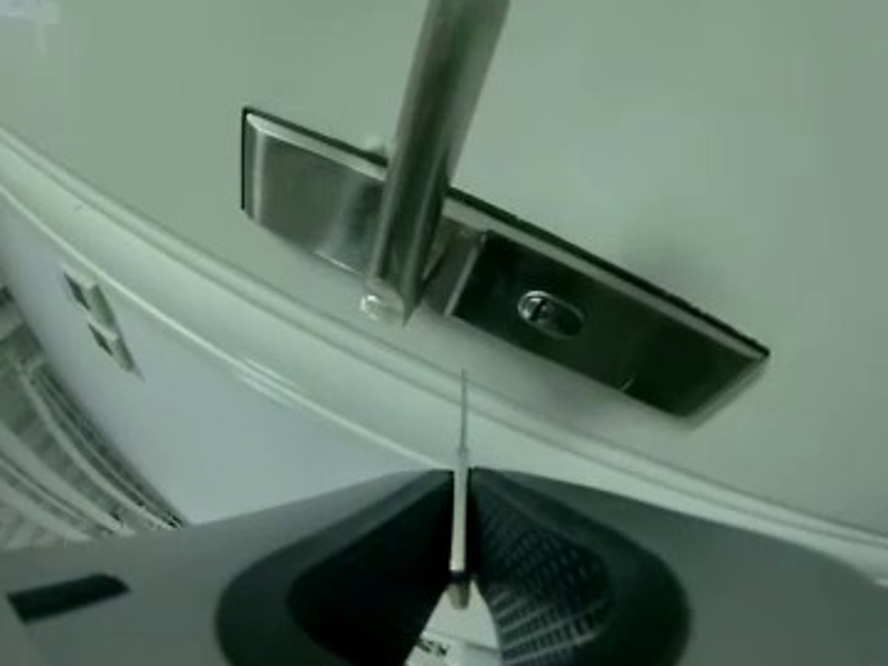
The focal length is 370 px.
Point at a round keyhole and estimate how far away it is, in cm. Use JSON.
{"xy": [541, 309], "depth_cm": 19.9}
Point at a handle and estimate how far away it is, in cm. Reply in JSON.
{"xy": [425, 144], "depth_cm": 11.4}
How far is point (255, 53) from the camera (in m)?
0.165
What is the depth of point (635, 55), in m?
0.128
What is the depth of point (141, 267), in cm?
29.3
